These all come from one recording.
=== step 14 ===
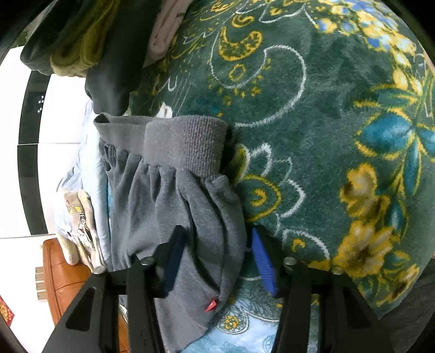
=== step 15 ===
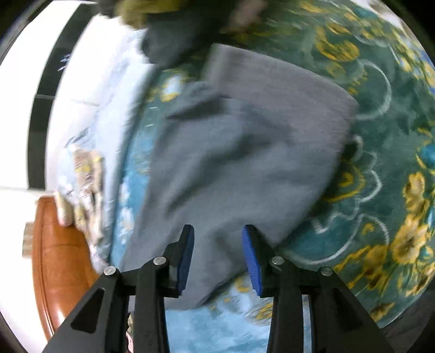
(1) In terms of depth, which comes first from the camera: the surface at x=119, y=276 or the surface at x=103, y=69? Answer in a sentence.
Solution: The surface at x=119, y=276 sits closer.
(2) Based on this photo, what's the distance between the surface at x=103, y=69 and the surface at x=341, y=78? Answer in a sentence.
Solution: It comes to 182.7 centimetres.
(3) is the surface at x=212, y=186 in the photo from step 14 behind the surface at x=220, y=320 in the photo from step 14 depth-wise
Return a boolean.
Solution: false
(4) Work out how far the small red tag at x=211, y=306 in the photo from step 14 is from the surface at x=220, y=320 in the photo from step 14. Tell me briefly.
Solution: Roughly 5.5 centimetres.
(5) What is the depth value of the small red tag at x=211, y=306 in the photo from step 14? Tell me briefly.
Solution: Depth: 12.9 centimetres.
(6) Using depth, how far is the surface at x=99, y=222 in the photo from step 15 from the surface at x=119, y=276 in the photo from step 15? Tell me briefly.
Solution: Estimated: 62.2 centimetres.
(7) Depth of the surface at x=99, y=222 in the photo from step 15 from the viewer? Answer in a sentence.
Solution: I'd say 52.3 centimetres.
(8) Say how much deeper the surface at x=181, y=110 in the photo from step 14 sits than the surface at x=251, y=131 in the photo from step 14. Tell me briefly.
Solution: Approximately 5.1 centimetres.
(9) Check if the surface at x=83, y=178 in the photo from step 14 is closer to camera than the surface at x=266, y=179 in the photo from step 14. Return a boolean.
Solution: false
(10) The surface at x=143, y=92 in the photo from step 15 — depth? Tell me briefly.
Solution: Close to 35.1 centimetres.
